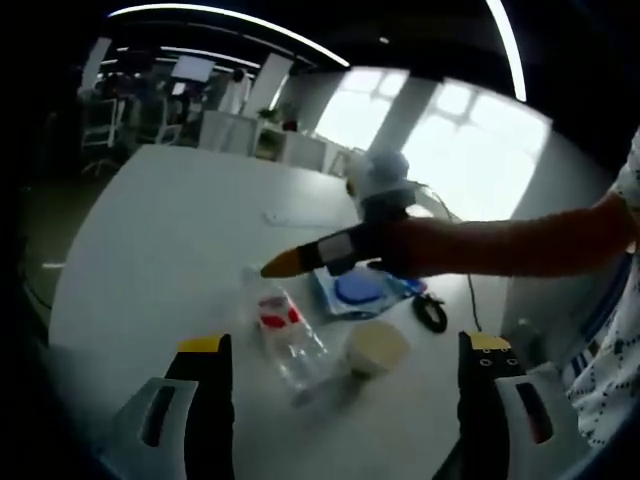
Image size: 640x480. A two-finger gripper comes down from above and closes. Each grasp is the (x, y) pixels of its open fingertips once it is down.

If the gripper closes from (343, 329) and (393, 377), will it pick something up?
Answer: Yes

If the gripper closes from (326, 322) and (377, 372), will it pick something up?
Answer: No

